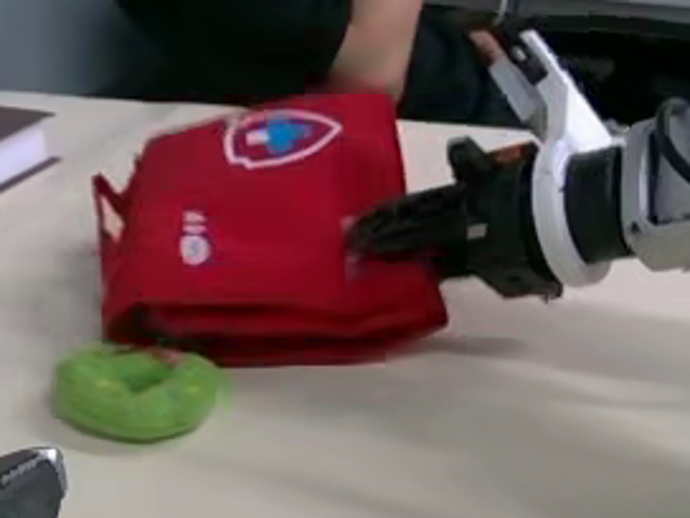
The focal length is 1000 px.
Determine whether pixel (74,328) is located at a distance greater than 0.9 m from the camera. No
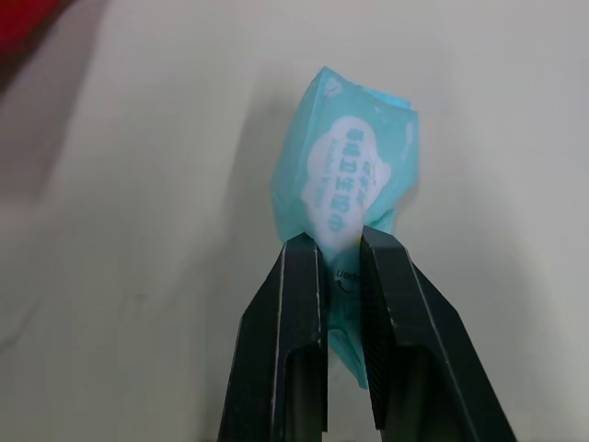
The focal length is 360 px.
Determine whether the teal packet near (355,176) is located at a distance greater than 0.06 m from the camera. Yes
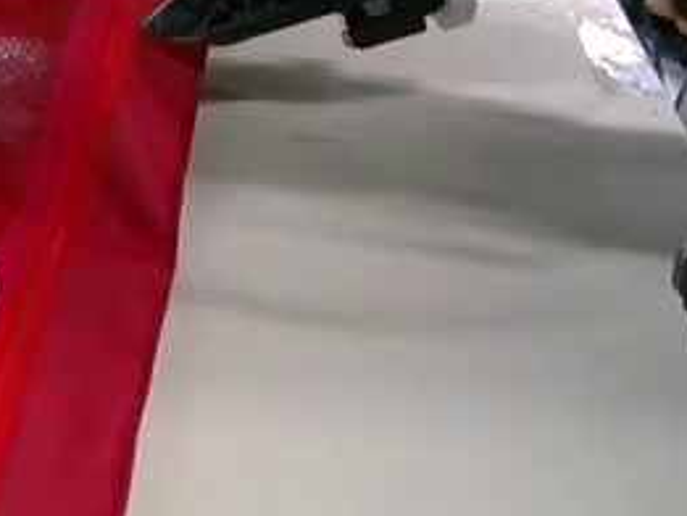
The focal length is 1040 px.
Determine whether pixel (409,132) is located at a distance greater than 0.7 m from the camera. No
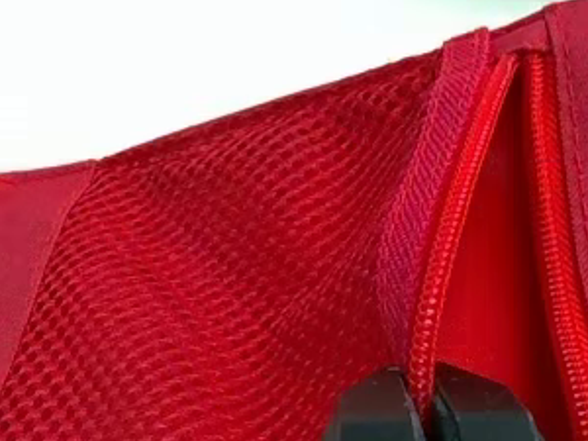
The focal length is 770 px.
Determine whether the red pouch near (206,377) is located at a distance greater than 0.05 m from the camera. Yes
